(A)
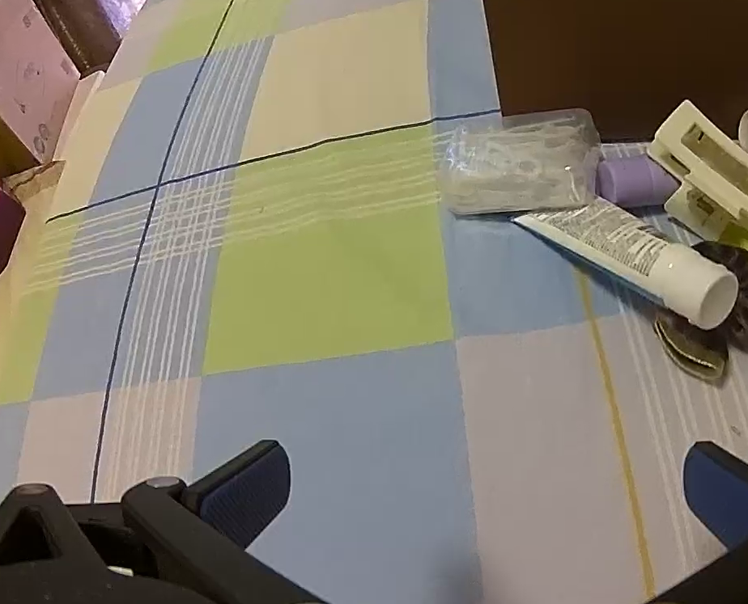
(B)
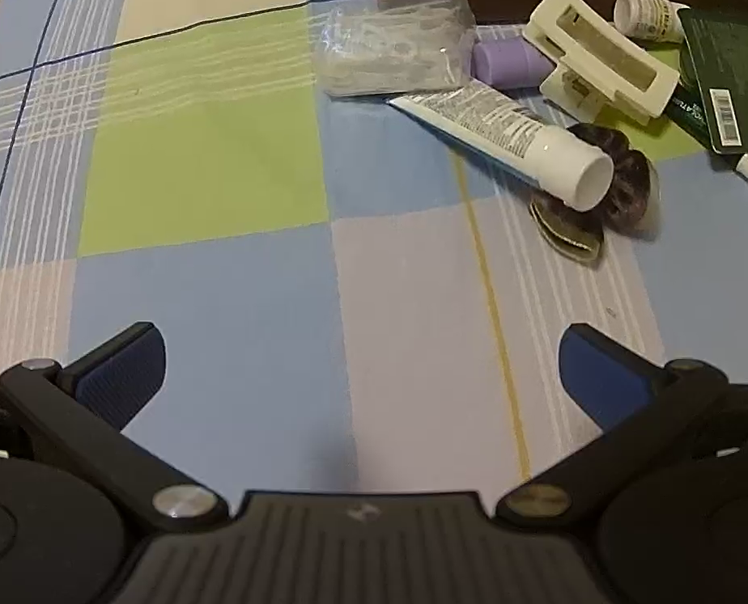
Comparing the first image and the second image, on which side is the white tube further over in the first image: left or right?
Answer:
right
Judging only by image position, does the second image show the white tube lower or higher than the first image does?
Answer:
higher
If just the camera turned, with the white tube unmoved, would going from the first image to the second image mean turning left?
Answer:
no
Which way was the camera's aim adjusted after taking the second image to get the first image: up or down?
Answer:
up
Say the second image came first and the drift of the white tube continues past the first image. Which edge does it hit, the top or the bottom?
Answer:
the bottom
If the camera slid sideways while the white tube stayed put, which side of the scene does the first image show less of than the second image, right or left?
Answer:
right
